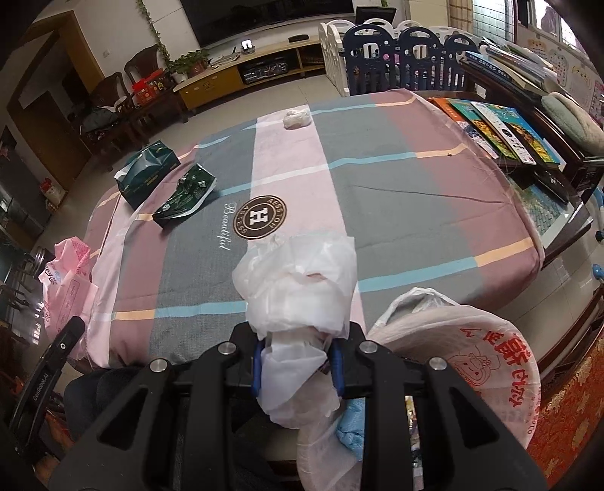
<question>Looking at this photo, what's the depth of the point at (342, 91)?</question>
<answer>140.0 centimetres</answer>
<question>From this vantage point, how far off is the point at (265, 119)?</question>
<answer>49.6 centimetres</answer>
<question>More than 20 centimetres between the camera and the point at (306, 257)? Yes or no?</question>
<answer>no</answer>
